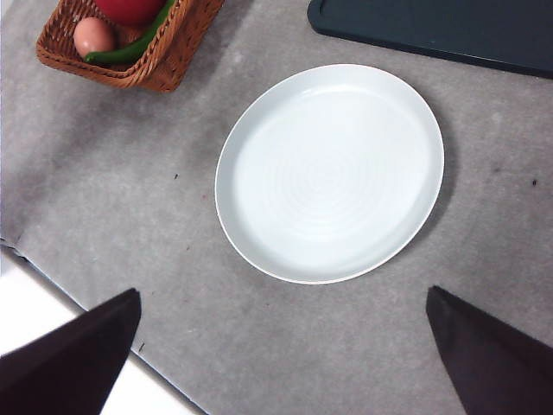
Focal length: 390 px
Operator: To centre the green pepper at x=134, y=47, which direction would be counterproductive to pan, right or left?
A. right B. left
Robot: A.
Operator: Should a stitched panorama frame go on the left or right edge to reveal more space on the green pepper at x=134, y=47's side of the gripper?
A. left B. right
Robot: A.
